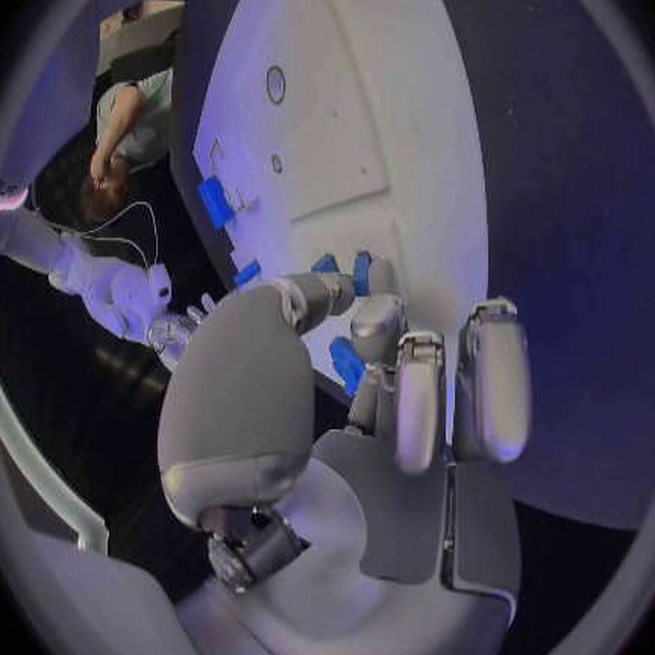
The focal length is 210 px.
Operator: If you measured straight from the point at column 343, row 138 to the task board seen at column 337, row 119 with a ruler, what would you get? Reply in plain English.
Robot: 1.0 cm
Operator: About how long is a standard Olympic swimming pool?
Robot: An Olympic swimming pool is 50 metres long.
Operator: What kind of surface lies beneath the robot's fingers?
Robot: A smooth, pale surface
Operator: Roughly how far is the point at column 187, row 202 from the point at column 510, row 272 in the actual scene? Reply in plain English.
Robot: My estimate is 69.8 cm.
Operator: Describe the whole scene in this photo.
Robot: A grey and white robot hand with jointed fingers reaches over a pale surface that has several small blue pieces on it. Another pale robot arm and hand is visible on the left, with a person in a light top in the background. The surroundings are dark with a purple-blue tint.
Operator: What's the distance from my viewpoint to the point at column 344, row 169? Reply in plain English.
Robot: Close to 10.7 cm.
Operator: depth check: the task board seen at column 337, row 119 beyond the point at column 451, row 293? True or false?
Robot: False.
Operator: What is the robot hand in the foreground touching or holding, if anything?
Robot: Apparently a small blue piece
